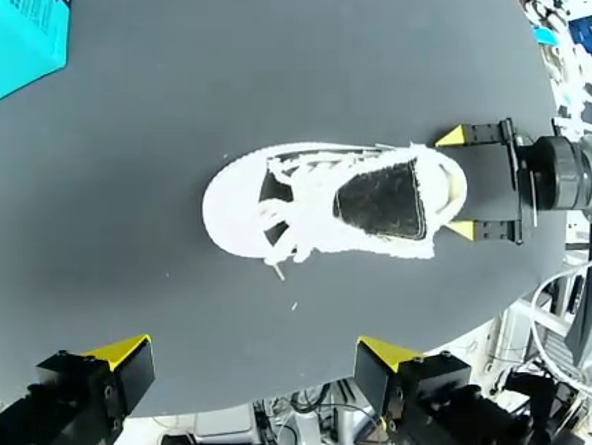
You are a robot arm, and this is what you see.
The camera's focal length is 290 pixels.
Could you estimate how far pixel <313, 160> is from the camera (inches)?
approximately 9.0 inches
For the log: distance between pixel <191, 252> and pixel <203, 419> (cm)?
approximately 94.7 centimeters
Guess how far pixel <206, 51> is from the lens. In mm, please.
approximately 247 millimeters
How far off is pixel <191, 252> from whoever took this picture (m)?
approximately 0.267 meters
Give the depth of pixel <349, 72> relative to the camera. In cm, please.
approximately 28.3 centimeters
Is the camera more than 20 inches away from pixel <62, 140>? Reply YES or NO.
NO
